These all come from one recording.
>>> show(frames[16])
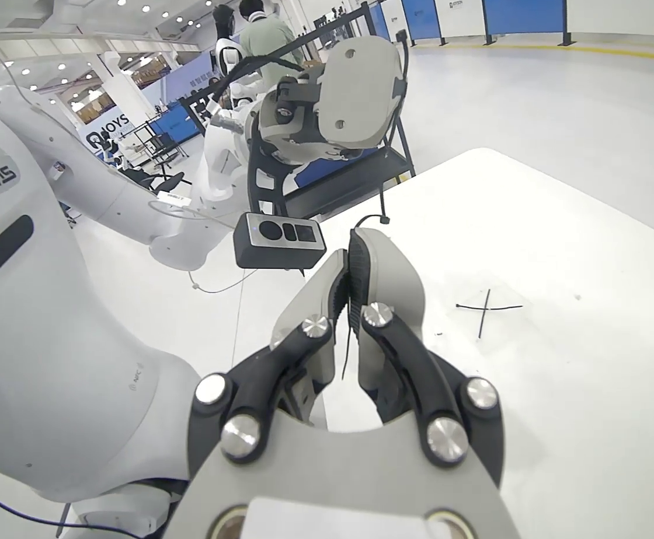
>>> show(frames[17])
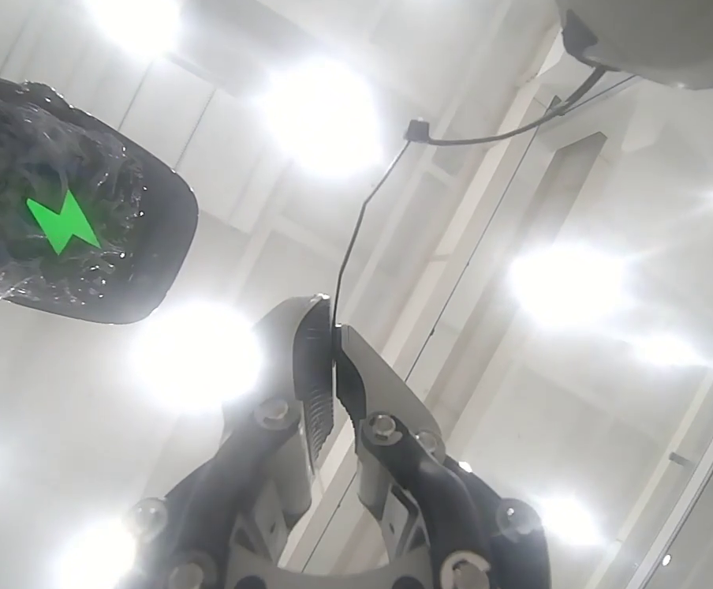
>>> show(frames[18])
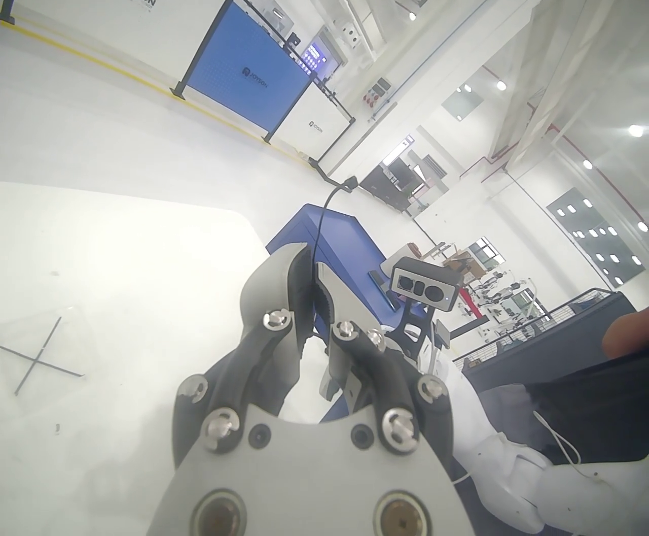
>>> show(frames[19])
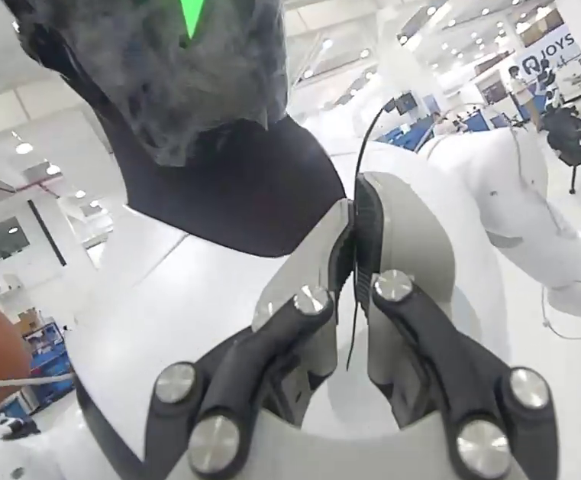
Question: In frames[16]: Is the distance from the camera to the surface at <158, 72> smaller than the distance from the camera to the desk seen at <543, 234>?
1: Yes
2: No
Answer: 2: No

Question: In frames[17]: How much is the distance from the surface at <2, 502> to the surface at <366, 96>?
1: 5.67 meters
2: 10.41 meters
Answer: 1: 5.67 meters

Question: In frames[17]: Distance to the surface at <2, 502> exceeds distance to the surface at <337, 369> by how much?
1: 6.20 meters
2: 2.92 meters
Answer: 2: 2.92 meters

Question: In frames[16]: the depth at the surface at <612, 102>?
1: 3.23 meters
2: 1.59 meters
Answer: 2: 1.59 meters

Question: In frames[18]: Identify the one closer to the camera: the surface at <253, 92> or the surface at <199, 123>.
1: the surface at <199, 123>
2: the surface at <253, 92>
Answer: 1: the surface at <199, 123>

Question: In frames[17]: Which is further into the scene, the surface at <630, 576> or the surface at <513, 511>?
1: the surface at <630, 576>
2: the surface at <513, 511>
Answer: 1: the surface at <630, 576>

